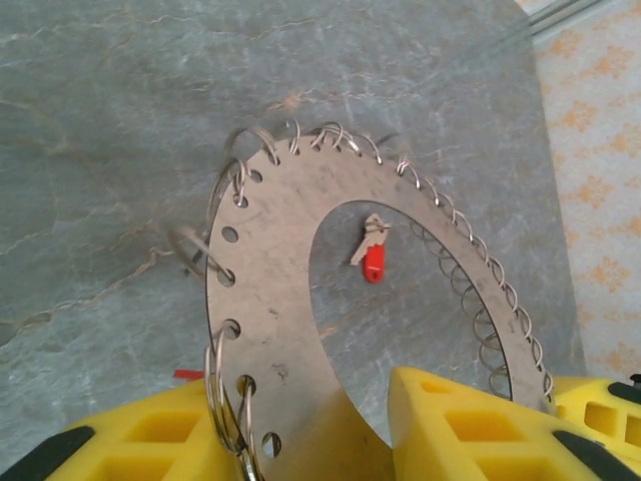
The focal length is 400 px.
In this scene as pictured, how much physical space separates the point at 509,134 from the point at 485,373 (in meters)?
0.339

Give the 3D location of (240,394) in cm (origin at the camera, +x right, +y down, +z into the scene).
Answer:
(-1.5, 3.1, 8.0)

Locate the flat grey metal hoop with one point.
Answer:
(285, 301)

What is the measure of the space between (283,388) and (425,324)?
0.295 metres

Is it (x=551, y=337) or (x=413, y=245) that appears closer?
(x=413, y=245)

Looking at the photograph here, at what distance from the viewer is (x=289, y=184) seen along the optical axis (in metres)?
0.108

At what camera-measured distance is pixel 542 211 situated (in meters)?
0.591

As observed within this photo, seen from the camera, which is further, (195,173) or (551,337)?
(551,337)

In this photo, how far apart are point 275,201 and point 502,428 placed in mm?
69

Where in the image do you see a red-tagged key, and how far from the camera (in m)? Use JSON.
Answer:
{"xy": [372, 256], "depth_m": 0.316}

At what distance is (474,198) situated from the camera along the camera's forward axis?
45.4 centimetres

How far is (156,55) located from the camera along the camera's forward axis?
227 mm

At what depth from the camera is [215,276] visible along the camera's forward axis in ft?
0.272

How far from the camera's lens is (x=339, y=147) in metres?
0.129

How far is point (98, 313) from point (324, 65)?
0.249 meters

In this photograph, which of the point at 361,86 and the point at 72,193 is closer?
the point at 72,193

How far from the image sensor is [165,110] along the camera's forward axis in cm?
22.5

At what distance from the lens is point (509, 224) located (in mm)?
508

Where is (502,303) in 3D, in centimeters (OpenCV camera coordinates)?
(7.7, 2.5, 16.1)
